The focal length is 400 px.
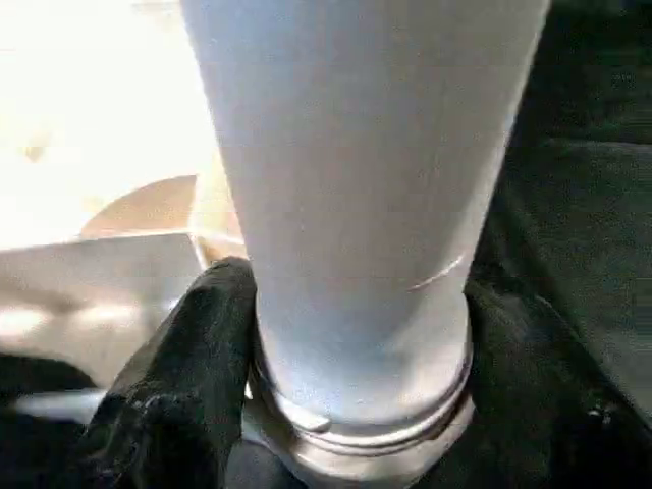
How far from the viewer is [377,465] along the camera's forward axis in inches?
3.39

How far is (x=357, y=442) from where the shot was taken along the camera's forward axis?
8.6cm

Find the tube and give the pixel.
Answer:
[357,183]
